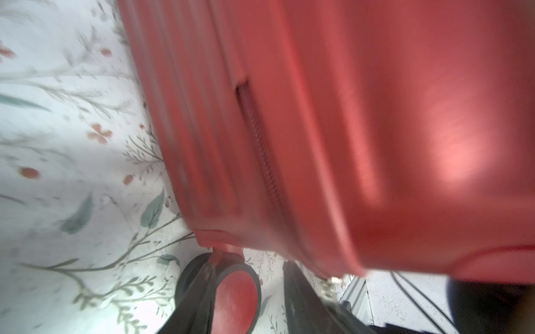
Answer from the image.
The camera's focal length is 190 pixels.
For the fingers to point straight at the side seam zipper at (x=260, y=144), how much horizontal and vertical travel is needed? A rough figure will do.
Lining up the fingers on the side seam zipper at (x=260, y=144) means moving them 0.00 m to the right and 0.06 m up.
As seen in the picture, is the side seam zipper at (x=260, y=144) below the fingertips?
No.
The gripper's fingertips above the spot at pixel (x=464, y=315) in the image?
Yes.
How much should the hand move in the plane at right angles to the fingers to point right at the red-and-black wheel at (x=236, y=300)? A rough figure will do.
To aim the arm at the red-and-black wheel at (x=236, y=300), jog it 0.01 m to the left and 0.06 m down.
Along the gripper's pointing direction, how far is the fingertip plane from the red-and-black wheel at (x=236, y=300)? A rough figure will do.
The fingertips would come level with the red-and-black wheel at (x=236, y=300) after a forward move of 0.02 m.
